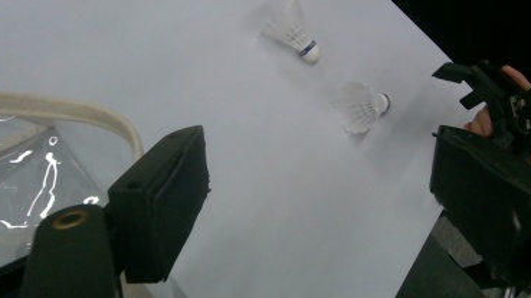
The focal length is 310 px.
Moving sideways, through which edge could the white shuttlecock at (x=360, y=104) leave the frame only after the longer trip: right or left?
left
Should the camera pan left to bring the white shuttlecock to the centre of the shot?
no
